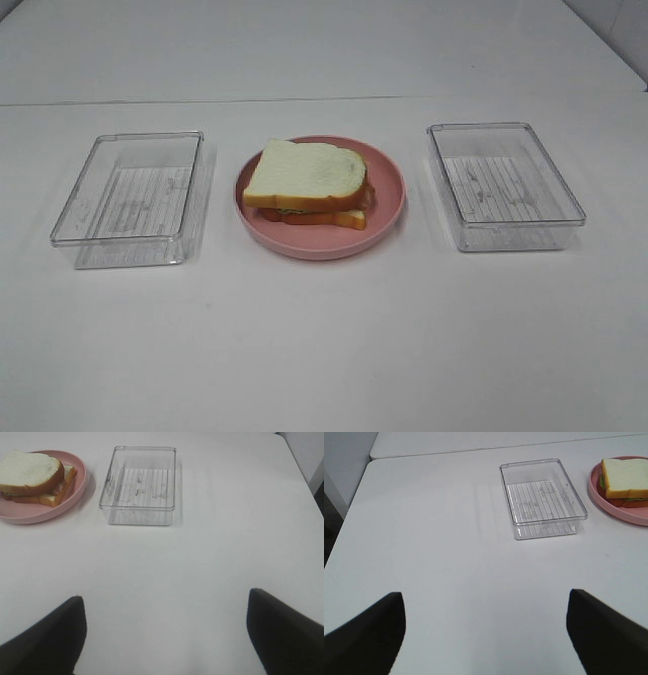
Identify whether the plate at column 617, row 510 is left or right of the gripper in the image.
right

Camera distance of the plate at column 617, row 510, in mm?
476

